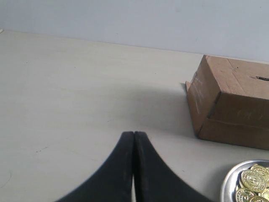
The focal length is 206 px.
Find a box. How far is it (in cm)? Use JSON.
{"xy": [232, 105], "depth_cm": 31.9}
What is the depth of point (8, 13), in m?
0.616
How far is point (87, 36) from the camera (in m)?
0.654
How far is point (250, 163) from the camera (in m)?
0.323
